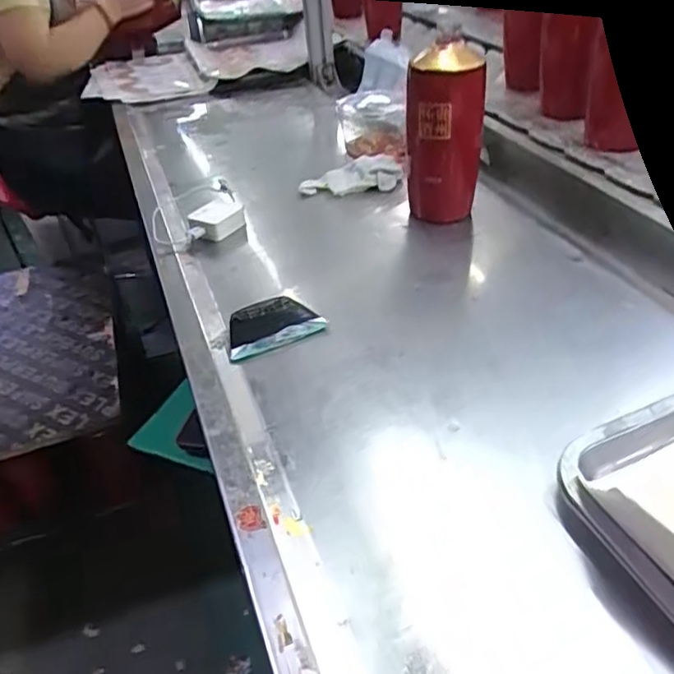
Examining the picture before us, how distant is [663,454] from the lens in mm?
415

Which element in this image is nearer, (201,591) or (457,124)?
(457,124)

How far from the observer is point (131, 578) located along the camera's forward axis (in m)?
1.195

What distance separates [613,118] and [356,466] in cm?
60.0

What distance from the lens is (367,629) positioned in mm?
348

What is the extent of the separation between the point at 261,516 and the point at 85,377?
0.823 metres

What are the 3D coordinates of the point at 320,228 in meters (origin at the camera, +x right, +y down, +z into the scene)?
(-0.025, -0.158, 0.924)

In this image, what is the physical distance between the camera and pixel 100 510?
1137 mm

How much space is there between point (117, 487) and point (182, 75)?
100.7 cm

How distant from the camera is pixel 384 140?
967mm

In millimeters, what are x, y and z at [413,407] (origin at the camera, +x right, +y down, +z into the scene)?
(58, 54, 483)

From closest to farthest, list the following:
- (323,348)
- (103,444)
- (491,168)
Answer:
(323,348)
(491,168)
(103,444)

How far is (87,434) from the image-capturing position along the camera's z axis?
103.4 cm

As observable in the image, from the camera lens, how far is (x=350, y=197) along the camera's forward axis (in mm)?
870

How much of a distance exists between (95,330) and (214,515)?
0.421m

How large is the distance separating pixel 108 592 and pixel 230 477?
0.915m

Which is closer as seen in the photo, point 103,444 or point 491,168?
point 491,168

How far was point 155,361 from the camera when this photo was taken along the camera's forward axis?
1766 mm

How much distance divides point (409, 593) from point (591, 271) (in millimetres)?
418

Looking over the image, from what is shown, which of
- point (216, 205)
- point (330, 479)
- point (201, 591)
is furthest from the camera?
point (201, 591)

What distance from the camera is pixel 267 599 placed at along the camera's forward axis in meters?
0.359

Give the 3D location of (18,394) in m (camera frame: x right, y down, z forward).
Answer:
(-0.560, 0.102, 1.113)
